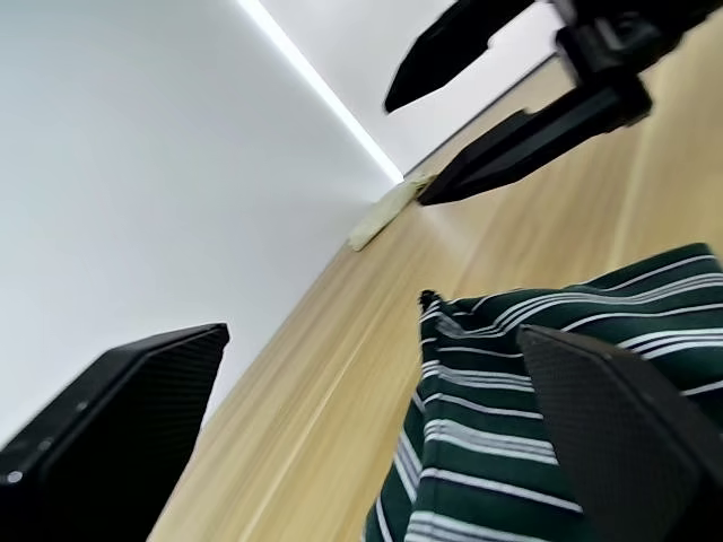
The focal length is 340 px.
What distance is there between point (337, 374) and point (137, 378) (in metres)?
0.340

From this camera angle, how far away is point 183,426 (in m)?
0.076

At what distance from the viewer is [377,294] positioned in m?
0.489

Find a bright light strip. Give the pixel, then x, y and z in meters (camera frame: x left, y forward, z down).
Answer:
(318, 84), at (0.120, 0.859, -0.519)

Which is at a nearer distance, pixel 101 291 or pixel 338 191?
pixel 101 291

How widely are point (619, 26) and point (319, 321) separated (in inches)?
19.75

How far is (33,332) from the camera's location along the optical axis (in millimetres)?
495

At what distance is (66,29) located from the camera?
0.591 metres

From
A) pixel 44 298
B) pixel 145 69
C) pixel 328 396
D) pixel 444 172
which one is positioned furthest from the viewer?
pixel 145 69

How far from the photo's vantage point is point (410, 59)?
0.191 meters

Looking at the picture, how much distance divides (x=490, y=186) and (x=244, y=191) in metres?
0.645

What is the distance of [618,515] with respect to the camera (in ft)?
0.199

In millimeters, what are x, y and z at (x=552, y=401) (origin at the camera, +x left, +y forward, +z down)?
(-45, 83, 27)

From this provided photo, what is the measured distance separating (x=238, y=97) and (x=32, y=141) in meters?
0.378

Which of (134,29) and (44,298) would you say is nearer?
(44,298)

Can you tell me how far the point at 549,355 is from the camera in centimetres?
8.3

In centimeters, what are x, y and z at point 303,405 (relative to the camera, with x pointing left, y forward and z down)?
(7.2, 39.4, 13.3)

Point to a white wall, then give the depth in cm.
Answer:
(134, 146), 61.9 cm

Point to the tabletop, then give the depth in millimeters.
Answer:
(329, 360), 435 millimeters

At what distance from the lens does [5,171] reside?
510mm
